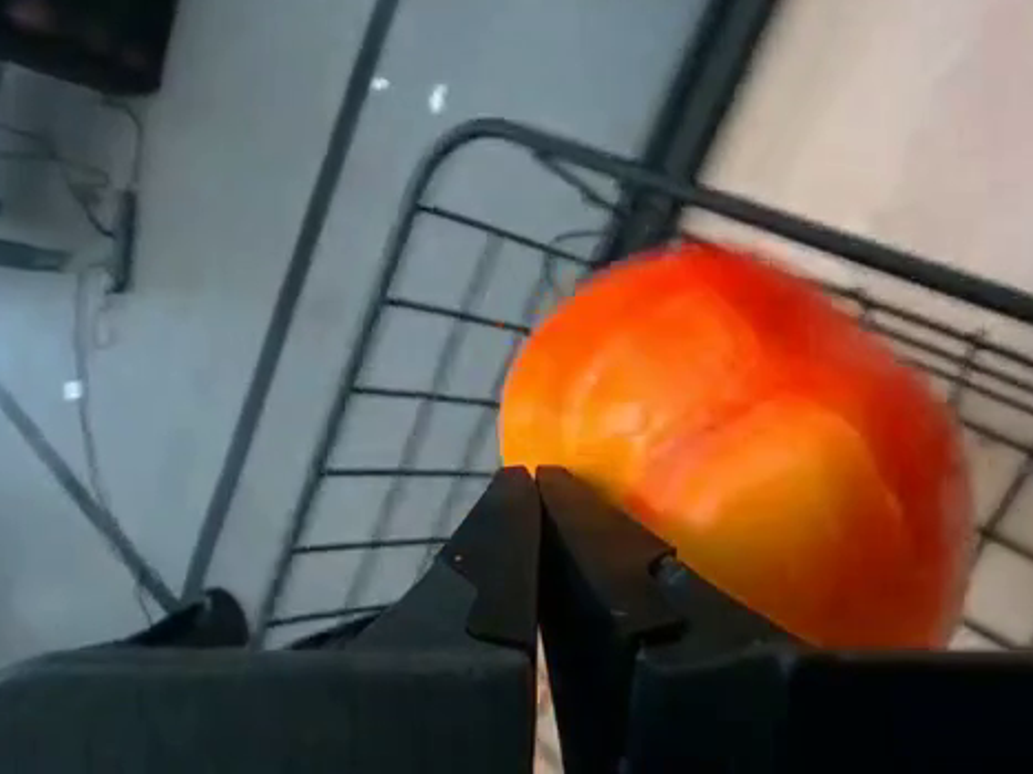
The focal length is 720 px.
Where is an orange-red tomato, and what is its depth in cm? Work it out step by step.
Location: (702, 388)
Edge pixels: (553, 313), (967, 557)
Size in the image = sqrt((967 - 553)^2 + (557 - 313)^2) = 481 px
Actual size: about 7.4 cm
Depth = focal length * actual size / size in the image = 720 * 7.4 / 481 = 11.1 cm
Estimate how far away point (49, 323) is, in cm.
228.8
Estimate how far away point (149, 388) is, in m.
1.99
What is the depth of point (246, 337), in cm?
174.2
